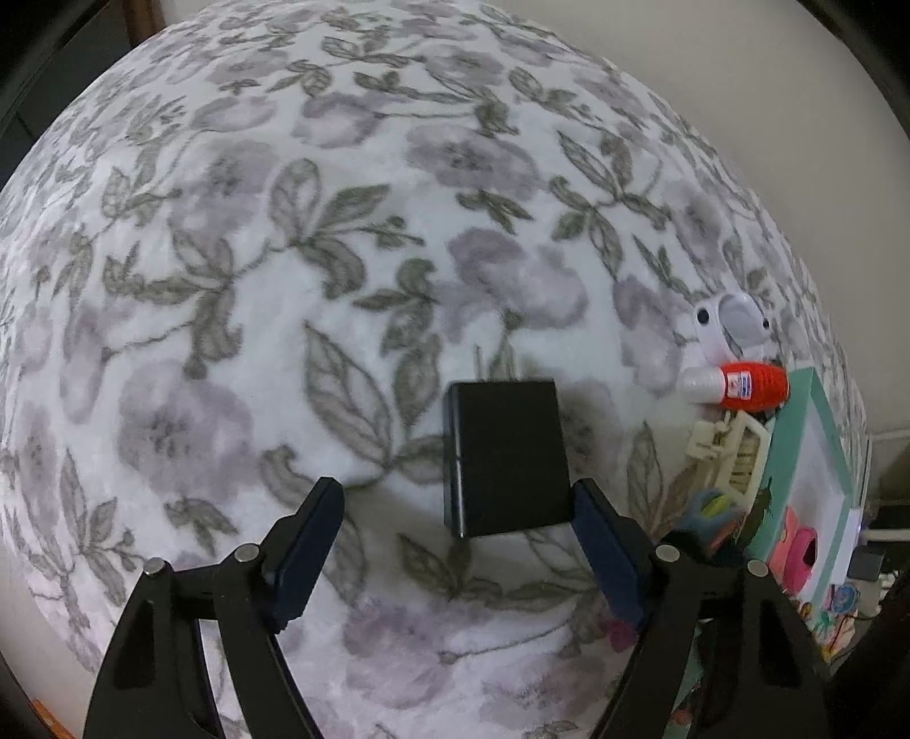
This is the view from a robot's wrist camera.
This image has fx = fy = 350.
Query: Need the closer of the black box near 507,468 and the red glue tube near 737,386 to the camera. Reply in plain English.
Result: The nearer one is the black box.
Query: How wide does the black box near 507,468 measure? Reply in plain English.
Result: Just about 41 mm.
